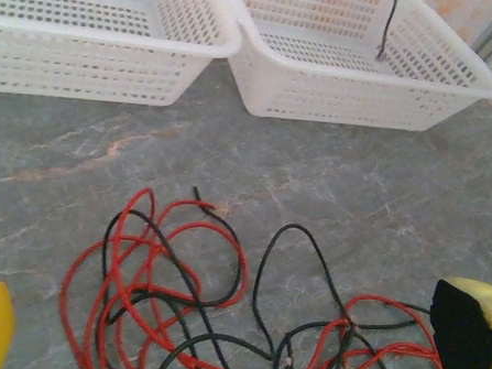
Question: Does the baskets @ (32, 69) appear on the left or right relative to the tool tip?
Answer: left

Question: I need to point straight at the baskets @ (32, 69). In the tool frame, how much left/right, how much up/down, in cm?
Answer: left 15.6 cm, then down 3.0 cm

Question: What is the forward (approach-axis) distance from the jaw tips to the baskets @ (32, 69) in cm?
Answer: about 27.8 cm

